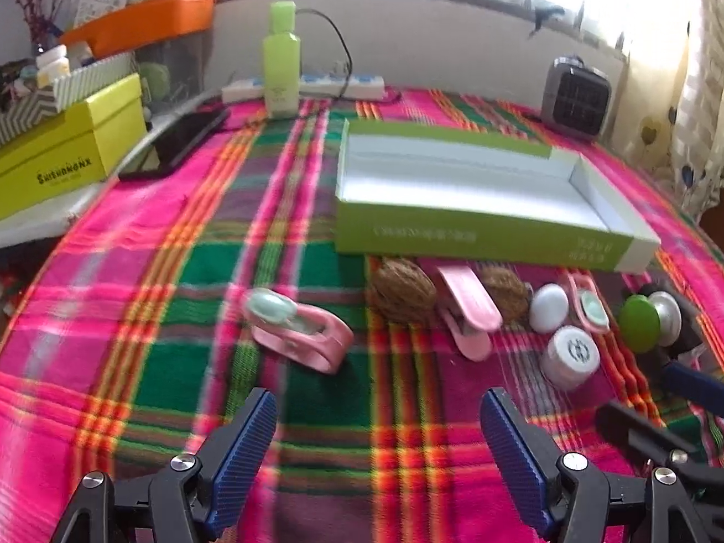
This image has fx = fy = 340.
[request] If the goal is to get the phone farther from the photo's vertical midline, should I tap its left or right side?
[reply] Right.
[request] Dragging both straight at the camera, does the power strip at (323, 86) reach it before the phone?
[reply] No.
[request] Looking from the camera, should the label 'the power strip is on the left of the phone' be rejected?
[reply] Yes.
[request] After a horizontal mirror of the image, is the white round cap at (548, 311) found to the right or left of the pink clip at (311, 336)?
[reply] Left.
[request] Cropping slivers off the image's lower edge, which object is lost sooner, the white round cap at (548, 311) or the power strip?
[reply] The white round cap.
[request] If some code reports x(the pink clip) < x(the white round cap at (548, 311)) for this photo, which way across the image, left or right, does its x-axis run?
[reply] Right.
